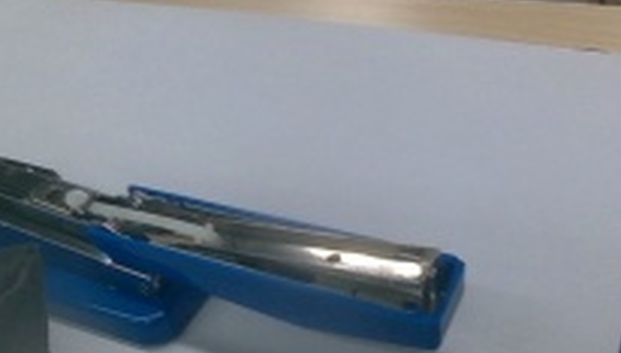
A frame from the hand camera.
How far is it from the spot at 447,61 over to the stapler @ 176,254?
7.5 inches
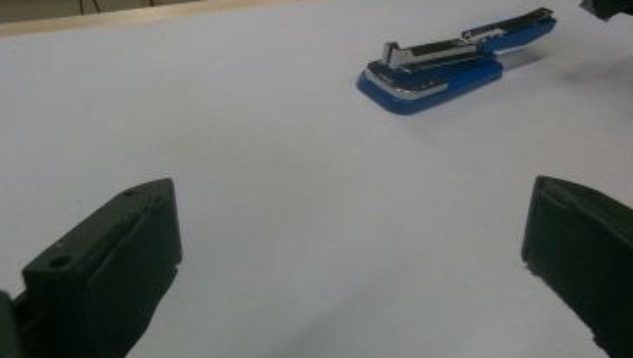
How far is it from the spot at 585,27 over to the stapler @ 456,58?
11.0 inches
